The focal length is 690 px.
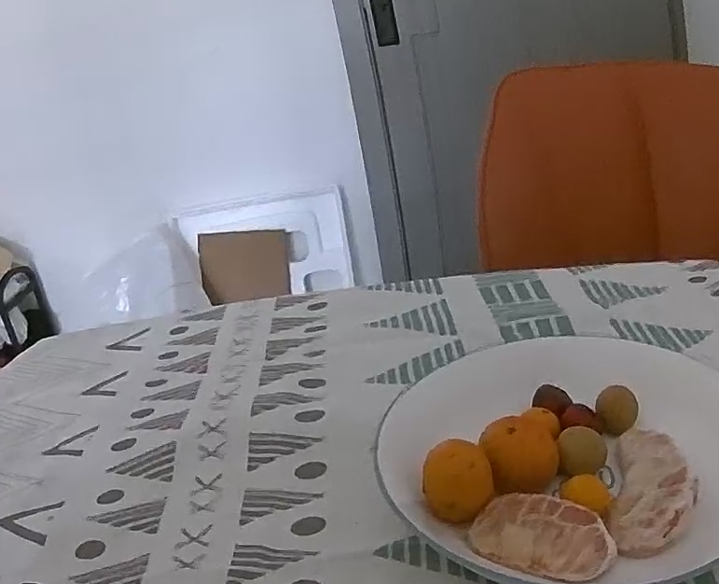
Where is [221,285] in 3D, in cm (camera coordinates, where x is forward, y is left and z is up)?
(184.2, 36.5, 2.0)

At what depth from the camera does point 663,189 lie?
0.82 metres

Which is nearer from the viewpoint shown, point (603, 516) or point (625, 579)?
point (625, 579)

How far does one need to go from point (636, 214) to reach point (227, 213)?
3.993 feet

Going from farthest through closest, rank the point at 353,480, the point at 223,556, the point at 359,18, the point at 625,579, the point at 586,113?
the point at 359,18 → the point at 586,113 → the point at 353,480 → the point at 223,556 → the point at 625,579

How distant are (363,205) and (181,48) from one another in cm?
62.3

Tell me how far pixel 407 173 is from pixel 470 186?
0.16 metres

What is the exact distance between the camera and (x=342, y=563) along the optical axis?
1.035 feet

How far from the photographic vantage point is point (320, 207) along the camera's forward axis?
5.898 feet

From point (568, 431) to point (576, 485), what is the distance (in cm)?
4.3

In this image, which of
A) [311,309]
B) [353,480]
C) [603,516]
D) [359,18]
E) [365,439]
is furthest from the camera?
[359,18]

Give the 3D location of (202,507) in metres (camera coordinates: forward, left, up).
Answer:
(0.371, 0.087, -0.119)

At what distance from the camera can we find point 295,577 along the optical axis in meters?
0.31

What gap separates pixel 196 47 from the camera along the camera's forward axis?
1.68 metres

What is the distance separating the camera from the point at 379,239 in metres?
1.84

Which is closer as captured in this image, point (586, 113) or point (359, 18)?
point (586, 113)

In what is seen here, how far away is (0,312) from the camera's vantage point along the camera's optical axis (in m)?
1.73

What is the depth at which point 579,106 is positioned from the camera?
2.670 ft

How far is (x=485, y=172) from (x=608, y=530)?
54.7 centimetres

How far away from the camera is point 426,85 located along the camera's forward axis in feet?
5.53

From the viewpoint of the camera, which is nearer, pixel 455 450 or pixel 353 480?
pixel 455 450

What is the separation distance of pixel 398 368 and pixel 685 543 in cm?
24.4

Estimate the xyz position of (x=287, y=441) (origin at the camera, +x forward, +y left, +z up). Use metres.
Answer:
(0.412, 0.043, -0.090)
